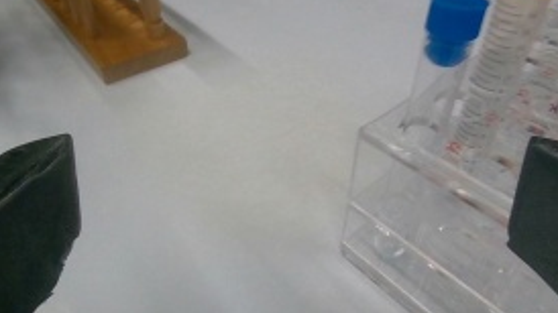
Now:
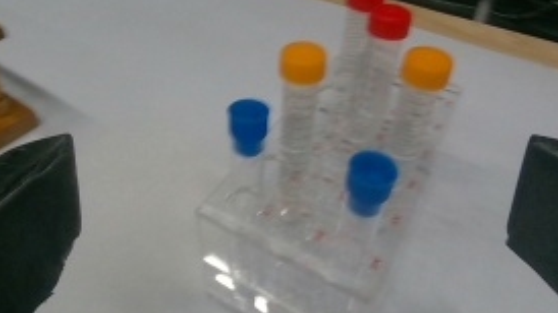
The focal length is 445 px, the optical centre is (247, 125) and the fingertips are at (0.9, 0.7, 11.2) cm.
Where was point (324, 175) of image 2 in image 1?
[528, 124]
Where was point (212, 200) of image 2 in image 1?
[382, 122]
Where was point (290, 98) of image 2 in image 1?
[499, 24]
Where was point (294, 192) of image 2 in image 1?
[484, 135]
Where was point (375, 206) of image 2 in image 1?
out of view
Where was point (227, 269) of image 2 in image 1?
[380, 215]
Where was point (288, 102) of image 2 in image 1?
[494, 30]
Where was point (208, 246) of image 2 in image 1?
[362, 183]
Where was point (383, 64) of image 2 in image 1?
out of view
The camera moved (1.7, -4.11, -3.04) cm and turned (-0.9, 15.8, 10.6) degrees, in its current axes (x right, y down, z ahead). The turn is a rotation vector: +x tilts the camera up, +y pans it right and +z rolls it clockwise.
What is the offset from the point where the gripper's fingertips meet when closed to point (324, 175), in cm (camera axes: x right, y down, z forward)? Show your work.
Match in image 1: (528, 124)
Lens distortion: small
With the camera's turn undone = (528, 124) rotated by (0.9, -15.8, -10.6) degrees = (375, 82)
Parallax in y = 82 - 175 = -93 px
Pixels from centre = 82 - 125 = -43 px
Depth = (focal length · move down - pixels from centre · move ahead) / parallax = (445 · (-4.11) - (-43) · (-3.04)) / (-93) = (-1828.95 - 130.72) / (-93) = -1959.67 / (-93) = 21.1 cm
Right of the camera = (x - centre x) · depth / focal length = (324 - 247) · 21.1 / 445 = 3.7 cm
Down from the camera = (y - centre y) · depth / focal length = (175 - 125) · 21.1 / 445 = 2.4 cm
Offset = (right, down, depth) - fingertips = (3.7, 2.4, 21.1) - (0.9, 0.7, 11.2) = (2.8, 1.7, 9.9) cm
Would closing now pinch that exact spot? no
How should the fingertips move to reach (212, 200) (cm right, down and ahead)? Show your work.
Match in image 1: (382, 122)
Lens distortion: small
With the camera's turn undone = (382, 122) rotated by (0.9, -15.8, -10.6) degrees = (253, 103)
Parallax in y = 103 - 200 = -97 px
Pixels from centre = 103 - 125 = -22 px
Depth = (focal length · move down - pixels from centre · move ahead) / parallax = (445 · (-4.11) - (-22) · (-3.04)) / (-97) = (-1828.95 - 66.88) / (-97) = -1895.83 / (-97) = 19.5 cm
Right of the camera = (x - centre x) · depth / focal length = (212 - 247) · 19.5 / 445 = -1.5 cm
Down from the camera = (y - centre y) · depth / focal length = (200 - 125) · 19.5 / 445 = 3.3 cm
Offset = (right, down, depth) - fingertips = (-1.5, 3.3, 19.5) - (0.9, 0.7, 11.2) = (-2.4, 2.6, 8.3) cm
Would closing now pinch that exact spot? no
